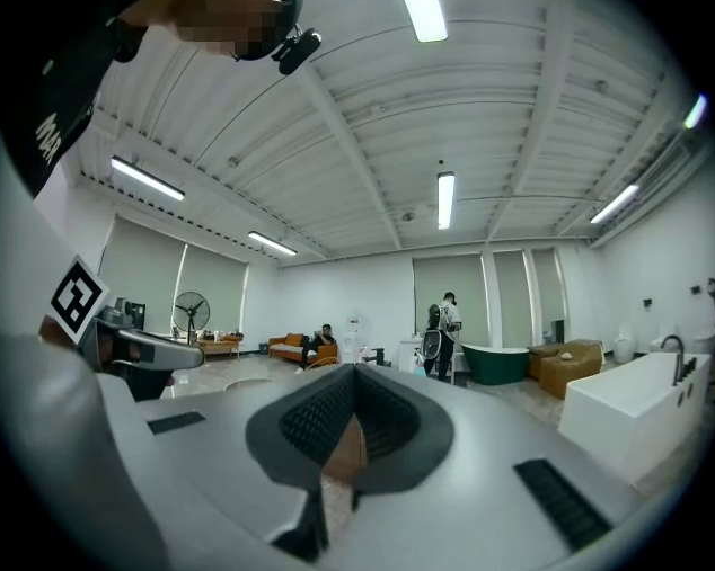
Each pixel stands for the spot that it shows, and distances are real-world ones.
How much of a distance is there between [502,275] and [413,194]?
2566 mm

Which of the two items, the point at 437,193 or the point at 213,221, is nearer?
the point at 437,193

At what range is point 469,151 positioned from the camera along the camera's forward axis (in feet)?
4.466

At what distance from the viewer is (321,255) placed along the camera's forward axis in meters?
4.087

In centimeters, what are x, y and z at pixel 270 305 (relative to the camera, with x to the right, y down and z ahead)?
(-264.4, 62.0, 481.8)

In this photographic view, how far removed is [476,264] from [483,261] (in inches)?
6.04

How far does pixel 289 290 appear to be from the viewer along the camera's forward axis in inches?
192.33

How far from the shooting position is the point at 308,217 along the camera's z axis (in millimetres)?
2878

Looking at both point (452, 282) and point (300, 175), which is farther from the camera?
point (452, 282)

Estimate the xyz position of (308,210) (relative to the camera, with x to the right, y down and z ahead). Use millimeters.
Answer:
(-823, -1265, 2653)

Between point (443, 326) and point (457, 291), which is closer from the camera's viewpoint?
point (443, 326)

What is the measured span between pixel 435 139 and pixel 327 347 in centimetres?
392.0

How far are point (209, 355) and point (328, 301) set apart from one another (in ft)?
10.764

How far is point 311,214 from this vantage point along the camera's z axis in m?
2.777

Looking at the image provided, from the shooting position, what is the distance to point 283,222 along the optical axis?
296.3cm

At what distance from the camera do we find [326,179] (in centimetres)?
198.0

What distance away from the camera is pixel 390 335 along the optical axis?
3569 millimetres

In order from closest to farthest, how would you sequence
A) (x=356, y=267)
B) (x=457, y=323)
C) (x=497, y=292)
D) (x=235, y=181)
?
(x=235, y=181) → (x=457, y=323) → (x=497, y=292) → (x=356, y=267)

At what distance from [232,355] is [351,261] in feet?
12.741

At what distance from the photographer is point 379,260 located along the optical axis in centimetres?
402.1

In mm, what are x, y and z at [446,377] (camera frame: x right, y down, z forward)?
(1592, 1676, 2658)

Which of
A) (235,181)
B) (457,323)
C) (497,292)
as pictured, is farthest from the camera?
(497,292)

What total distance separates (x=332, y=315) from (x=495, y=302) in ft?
12.027
